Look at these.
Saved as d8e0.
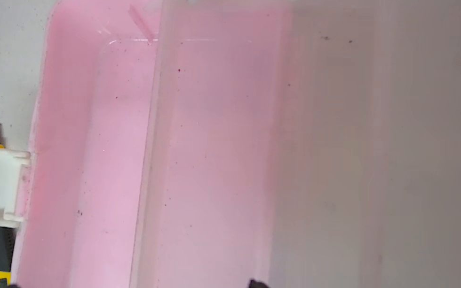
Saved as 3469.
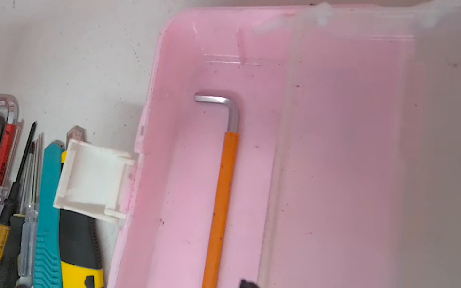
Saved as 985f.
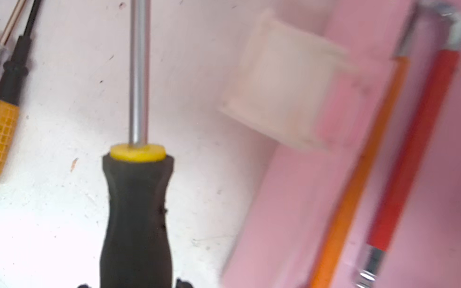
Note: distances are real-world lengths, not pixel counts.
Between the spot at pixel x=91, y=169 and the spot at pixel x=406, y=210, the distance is 22 centimeters.
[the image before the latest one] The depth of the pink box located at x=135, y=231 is 23 centimeters.
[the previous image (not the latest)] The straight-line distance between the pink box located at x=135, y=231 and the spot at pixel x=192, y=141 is 9 centimeters.
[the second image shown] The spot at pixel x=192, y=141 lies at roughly 29 centimeters from the camera.
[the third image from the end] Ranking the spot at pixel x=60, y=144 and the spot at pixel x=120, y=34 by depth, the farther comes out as the spot at pixel x=120, y=34.
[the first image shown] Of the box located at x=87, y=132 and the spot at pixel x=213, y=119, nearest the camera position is the spot at pixel x=213, y=119.
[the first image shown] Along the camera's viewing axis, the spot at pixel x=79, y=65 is 23 centimeters out.
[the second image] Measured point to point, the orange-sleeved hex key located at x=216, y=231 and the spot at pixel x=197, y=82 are 13 centimeters apart.
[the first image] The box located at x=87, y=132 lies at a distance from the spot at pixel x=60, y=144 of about 4 centimeters.
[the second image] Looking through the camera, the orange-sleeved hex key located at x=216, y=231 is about 27 centimeters away.
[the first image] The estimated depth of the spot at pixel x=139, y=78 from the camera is 25 centimeters.
